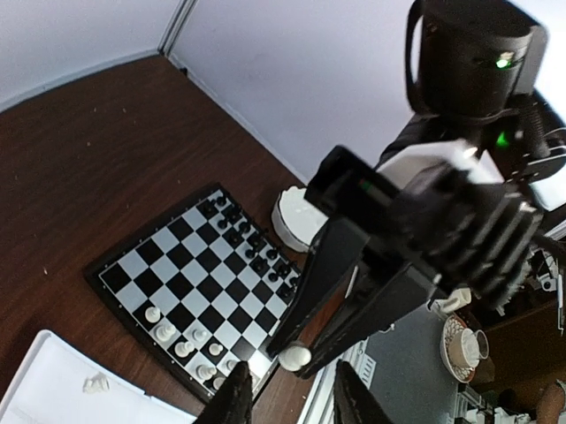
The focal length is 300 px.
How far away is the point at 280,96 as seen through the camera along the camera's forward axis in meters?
0.65

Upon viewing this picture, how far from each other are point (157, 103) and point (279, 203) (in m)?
0.33

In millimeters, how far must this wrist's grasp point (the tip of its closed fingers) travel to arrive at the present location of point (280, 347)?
47

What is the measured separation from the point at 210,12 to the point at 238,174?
0.42m

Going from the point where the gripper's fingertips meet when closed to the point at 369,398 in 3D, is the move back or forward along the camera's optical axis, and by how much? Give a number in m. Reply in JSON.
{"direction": "back", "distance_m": 0.025}

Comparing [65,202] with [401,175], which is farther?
[65,202]

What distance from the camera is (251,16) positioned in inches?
21.94

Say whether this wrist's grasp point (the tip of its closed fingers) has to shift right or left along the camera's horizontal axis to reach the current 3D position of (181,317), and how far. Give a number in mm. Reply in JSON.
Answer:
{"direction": "left", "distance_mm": 146}

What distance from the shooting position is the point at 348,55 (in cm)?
54.2

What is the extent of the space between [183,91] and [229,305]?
481 millimetres

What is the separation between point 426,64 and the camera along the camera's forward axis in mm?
129

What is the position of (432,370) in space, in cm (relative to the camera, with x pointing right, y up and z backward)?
(36.0, -38.3, -63.9)

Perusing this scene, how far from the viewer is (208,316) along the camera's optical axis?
385 millimetres

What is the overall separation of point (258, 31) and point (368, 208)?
61.6 centimetres

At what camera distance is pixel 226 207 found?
1.638 ft

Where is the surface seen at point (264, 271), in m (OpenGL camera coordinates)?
(-0.043, -0.083, -0.481)

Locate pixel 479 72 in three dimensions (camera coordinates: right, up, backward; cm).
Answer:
(8.8, 6.9, -10.8)

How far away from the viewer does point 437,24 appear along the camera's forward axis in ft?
0.34

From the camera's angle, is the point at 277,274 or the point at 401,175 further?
the point at 277,274

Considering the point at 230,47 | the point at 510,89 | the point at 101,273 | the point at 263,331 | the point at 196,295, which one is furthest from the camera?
the point at 230,47

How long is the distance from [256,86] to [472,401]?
1.08 m

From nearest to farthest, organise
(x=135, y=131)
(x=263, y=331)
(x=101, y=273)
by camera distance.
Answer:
(x=101, y=273), (x=263, y=331), (x=135, y=131)

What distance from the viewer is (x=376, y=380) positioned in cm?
52.0

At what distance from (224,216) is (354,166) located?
1.233 ft

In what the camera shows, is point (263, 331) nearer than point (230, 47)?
Yes

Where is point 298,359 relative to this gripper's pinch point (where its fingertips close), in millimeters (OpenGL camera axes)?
(2, -13, -38)

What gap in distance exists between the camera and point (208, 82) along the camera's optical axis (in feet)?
2.27
